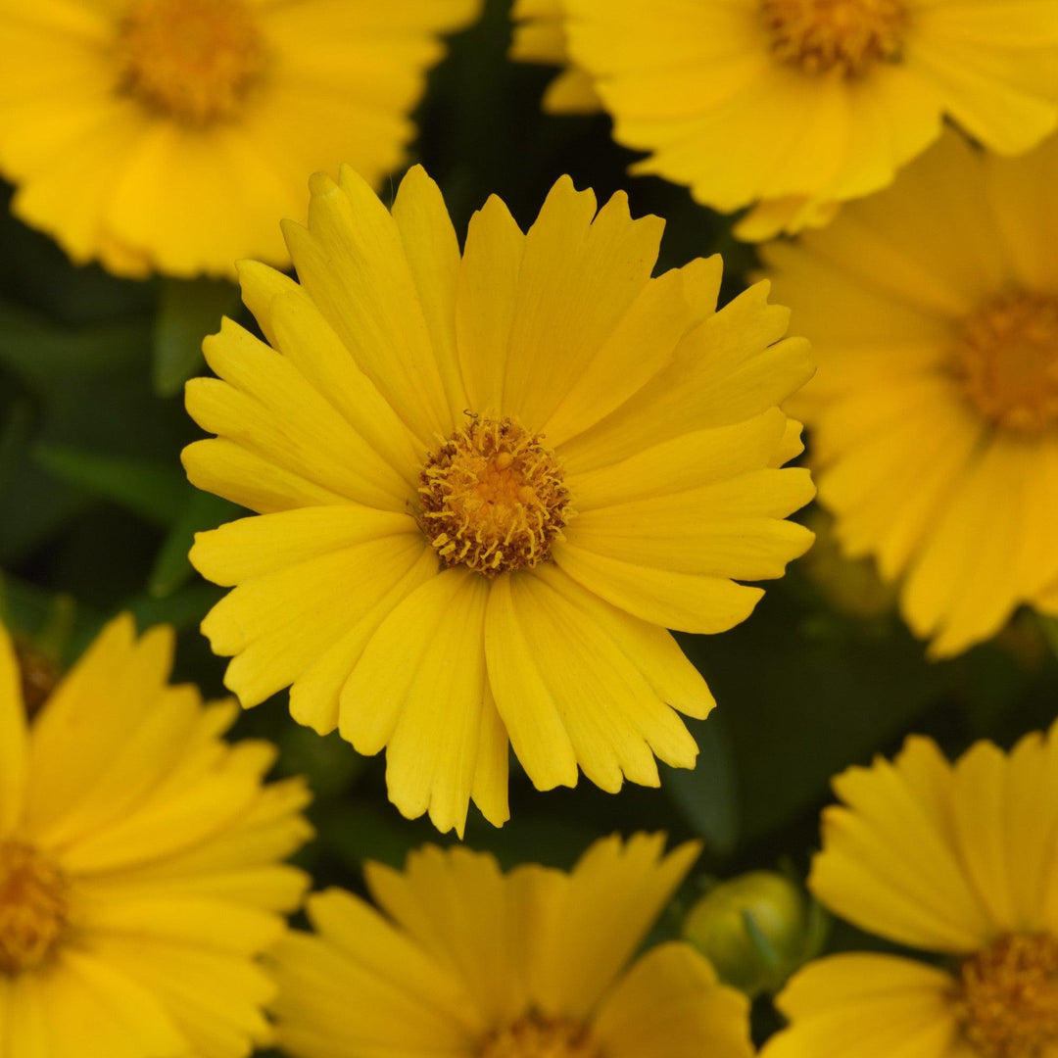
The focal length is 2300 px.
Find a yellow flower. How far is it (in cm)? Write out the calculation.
Location: (491, 485)
Opposite edges: (459, 829), (565, 177)
Apparent size = sqrt((565 - 459)^2 + (829 - 177)^2) = 661 px
Actual size ≈ 5.0 cm
Depth = focal length * actual size / apparent size = 2300 * 5.0 / 661 = 17.4 cm
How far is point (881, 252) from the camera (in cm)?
22.5
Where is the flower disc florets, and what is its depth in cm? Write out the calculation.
Location: (493, 499)
Opposite edges: (487, 420), (500, 572)
Apparent size = sqrt((500 - 487)^2 + (572 - 420)^2) = 153 px
Actual size ≈ 1.2 cm
Depth = focal length * actual size / apparent size = 2300 * 1.2 / 153 = 18.0 cm
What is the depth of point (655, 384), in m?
0.180
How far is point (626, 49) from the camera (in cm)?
21.0
